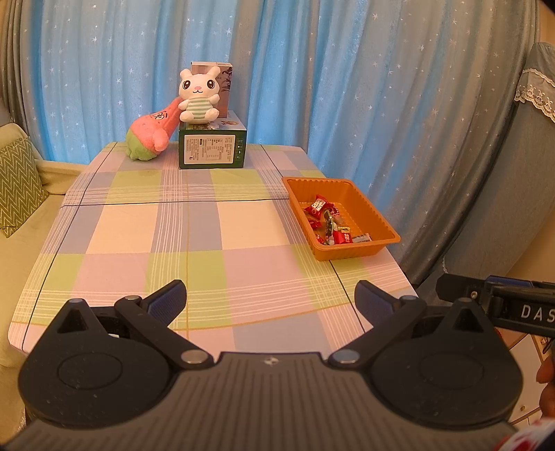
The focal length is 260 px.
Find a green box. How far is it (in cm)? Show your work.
Location: (218, 143)
Opposite edges: (212, 121), (212, 168)
Size in pixels = 168 - 121 = 47 px
Physical size ≈ 14.4 cm
Distance = focal length × physical size / size in pixels = 260 × 14.4 / 47 = 79.7 cm
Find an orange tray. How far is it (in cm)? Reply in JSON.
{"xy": [359, 213], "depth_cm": 65.5}
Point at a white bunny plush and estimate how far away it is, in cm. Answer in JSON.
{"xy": [199, 90], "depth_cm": 66.7}
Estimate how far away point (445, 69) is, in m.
0.826
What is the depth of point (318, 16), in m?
0.725
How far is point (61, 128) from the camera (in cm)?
102.0
